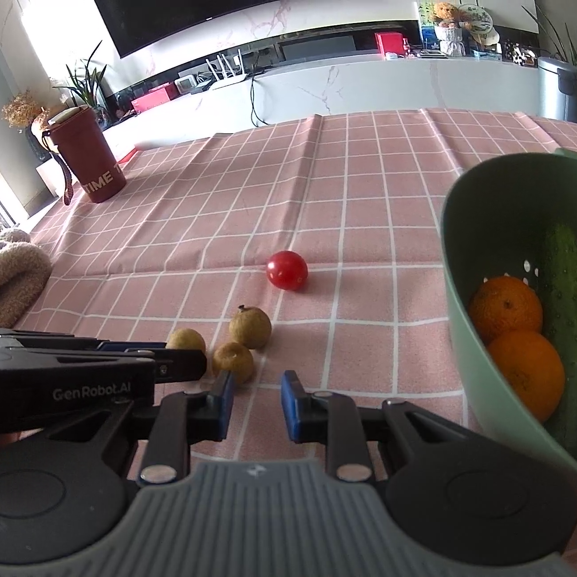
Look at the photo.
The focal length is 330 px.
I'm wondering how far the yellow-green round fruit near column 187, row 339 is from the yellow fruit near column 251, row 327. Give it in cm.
3.9 cm.
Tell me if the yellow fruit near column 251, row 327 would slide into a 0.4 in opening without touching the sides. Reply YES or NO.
NO.
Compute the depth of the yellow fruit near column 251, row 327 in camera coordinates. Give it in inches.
7.4 in.
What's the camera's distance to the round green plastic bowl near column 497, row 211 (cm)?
14.6 cm.
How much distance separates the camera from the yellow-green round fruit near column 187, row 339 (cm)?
19.3 cm.
